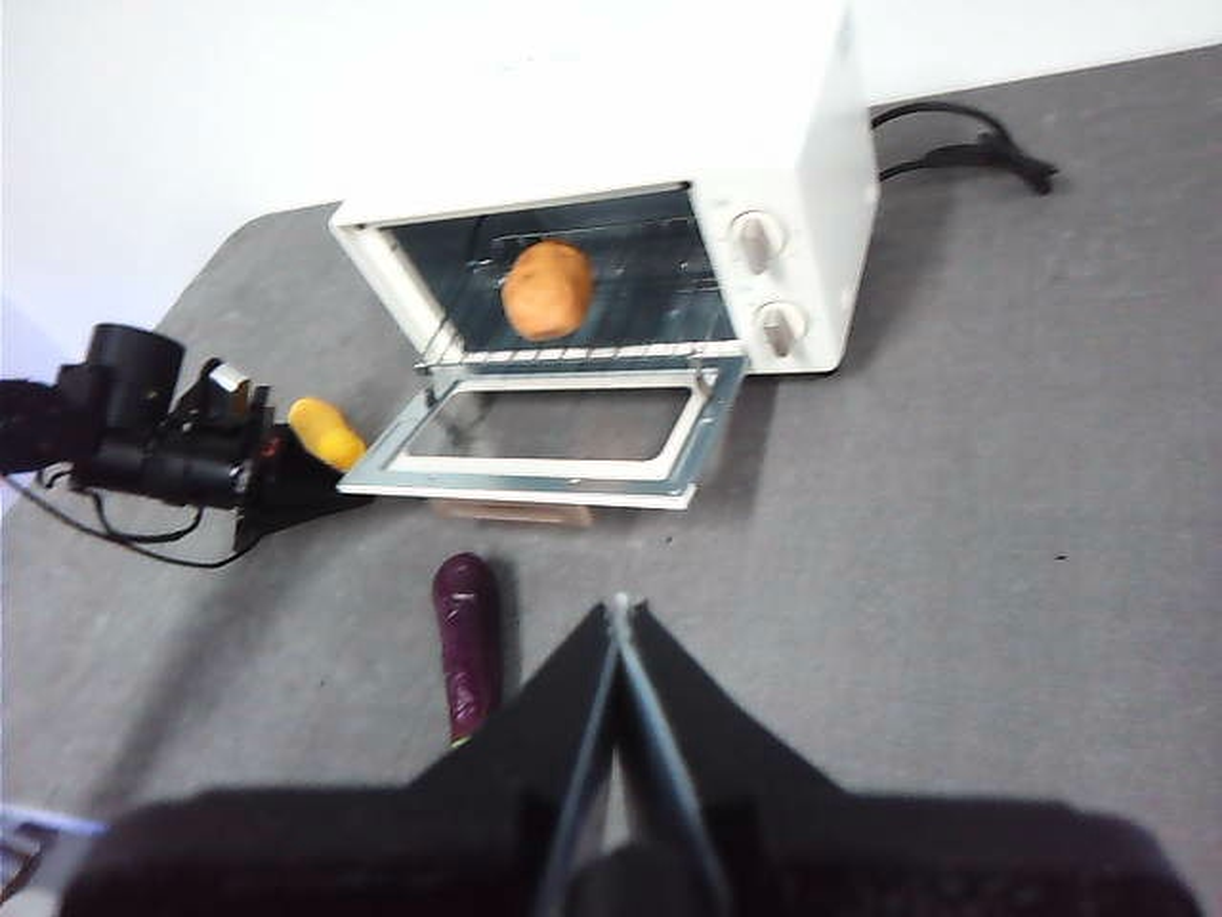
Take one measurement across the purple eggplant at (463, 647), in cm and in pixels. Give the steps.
True size ≈ 3.8 cm
Opposite edges: (442, 651), (498, 643)
Apparent size = sqrt((498 - 442)^2 + (651 - 643)^2) = 57 px
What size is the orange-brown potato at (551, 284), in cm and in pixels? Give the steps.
True size ≈ 7.7 cm
Opposite edges: (526, 336), (572, 245)
Apparent size = sqrt((572 - 526)^2 + (336 - 245)^2) = 102 px
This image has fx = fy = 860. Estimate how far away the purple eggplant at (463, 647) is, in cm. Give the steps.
Depth = focal length * true size / apparent size = 860 * 3.8 / 57 = 57.3 cm
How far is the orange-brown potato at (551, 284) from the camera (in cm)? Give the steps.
Depth = focal length * true size / apparent size = 860 * 7.7 / 102 = 64.9 cm
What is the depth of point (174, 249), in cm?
121.5
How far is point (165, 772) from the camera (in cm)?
63.3
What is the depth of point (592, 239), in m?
0.74
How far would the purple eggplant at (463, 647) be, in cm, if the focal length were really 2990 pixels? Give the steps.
Depth = focal length * true size / apparent size = 2990 * 3.8 / 57 = 199.3 cm
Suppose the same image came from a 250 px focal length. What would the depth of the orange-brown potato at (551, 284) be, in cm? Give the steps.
Depth = focal length * true size / apparent size = 250 * 7.7 / 102 = 18.9 cm
